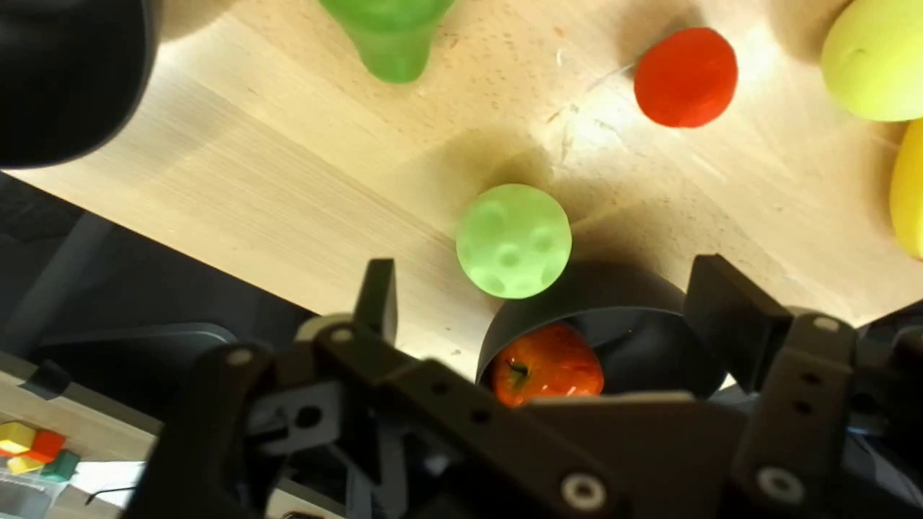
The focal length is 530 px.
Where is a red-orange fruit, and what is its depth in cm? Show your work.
Pixel: (551, 364)
Edges: (492, 370), (596, 356)
Size in the image = √((596 - 492)² + (370 - 356)²) = 105 px
Physical size ≈ 7.4 cm
Distance = focal length × physical size / size in the image = 530 × 7.4 / 105 = 37.4 cm
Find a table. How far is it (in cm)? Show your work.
Pixel: (303, 173)
Edges: (41, 188), (885, 188)
Size in the image = 885 - 41 = 844 px
Physical size ≈ 50.8 cm
Distance = focal length × physical size / size in the image = 530 × 50.8 / 844 = 31.9 cm
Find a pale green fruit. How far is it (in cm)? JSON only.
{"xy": [514, 241], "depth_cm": 27.7}
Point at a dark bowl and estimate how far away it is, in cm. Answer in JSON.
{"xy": [613, 288], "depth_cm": 31.5}
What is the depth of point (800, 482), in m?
0.07
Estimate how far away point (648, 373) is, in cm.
41.6
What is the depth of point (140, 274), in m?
1.27
